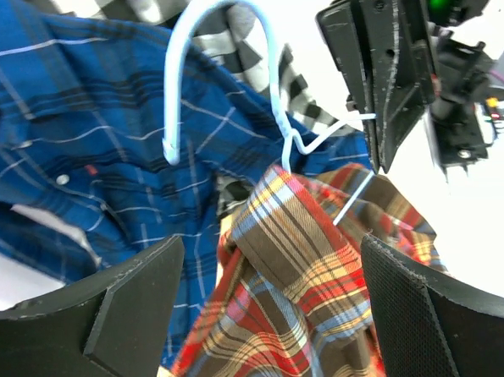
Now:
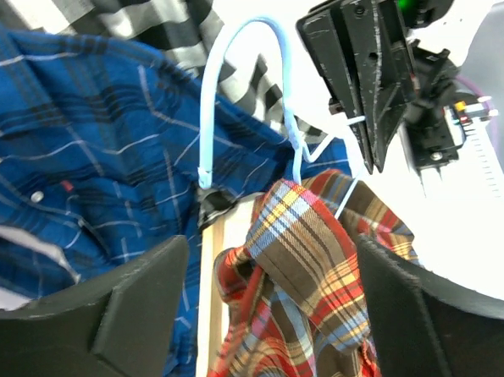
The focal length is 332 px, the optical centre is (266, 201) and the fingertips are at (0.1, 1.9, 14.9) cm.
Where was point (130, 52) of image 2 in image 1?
[158, 38]
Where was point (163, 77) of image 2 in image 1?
[190, 64]
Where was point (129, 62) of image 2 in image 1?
[156, 47]
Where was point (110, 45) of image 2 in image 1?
[139, 30]
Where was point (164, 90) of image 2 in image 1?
[191, 78]
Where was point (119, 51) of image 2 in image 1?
[148, 36]
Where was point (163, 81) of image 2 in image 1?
[189, 68]
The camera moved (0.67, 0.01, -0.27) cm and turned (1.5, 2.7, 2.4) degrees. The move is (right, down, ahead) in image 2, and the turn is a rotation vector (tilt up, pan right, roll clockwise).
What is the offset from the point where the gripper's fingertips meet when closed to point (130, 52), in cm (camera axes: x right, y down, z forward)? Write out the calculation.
In image 1: (158, 38)
Lens distortion: small
Without the rotation = (158, 38) rotated by (-1.5, -2.7, -2.4) degrees = (135, 51)
Disparity in x = 135 - 130 = 5 px, too small to triangulate
Depth by eye ≈ 31.4 cm
Right of the camera ≈ -12.9 cm
Down from the camera ≈ -14.3 cm
Offset = (right, down, depth) - fingertips = (-12.9, -14.3, 31.4) - (0.1, 1.9, 14.9) = (-13.0, -16.2, 16.5) cm
Is that point where the fingertips would close? no
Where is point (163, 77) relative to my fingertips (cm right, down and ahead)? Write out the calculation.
In image 1: (190, 64)
Lens distortion: small
Without the rotation = (190, 64) rotated by (-1.5, -2.7, -2.4) degrees = (169, 76)
Disparity in x = 169 - 163 = 6 px, too small to triangulate
Depth by eye ≈ 34.2 cm
Right of the camera ≈ -10.6 cm
Down from the camera ≈ -13.0 cm
Offset = (right, down, depth) - fingertips = (-10.6, -13.0, 34.2) - (0.1, 1.9, 14.9) = (-10.7, -14.9, 19.3) cm
Is that point where the fingertips would close? no
